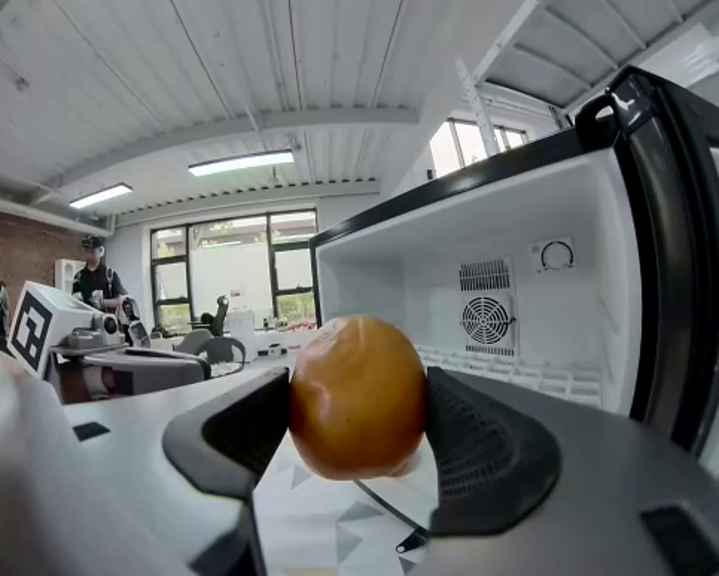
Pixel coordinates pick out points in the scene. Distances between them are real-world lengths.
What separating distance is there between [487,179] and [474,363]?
25.5cm

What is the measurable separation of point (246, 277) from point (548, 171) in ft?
13.32

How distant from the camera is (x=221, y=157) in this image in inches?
89.41

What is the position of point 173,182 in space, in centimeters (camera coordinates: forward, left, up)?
(255.9, 281.0, 150.2)

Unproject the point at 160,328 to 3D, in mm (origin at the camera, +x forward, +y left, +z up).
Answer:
(3440, 3735, -868)

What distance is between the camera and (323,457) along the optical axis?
81 millimetres

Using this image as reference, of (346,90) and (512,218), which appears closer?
(512,218)

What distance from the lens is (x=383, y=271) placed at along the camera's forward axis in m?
0.45

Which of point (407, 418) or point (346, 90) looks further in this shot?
point (346, 90)

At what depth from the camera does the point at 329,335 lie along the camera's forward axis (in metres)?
0.10

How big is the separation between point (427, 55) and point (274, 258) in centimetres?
340.2

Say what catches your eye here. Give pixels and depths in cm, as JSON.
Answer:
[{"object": "orange fruit", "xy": [356, 396], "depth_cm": 8.2}]

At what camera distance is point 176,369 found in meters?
0.15

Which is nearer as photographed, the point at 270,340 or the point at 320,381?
the point at 320,381

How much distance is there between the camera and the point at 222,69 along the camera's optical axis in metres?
1.09

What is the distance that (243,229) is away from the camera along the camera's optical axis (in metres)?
3.56

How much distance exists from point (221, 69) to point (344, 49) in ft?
3.24

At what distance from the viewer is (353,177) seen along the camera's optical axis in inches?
134.69
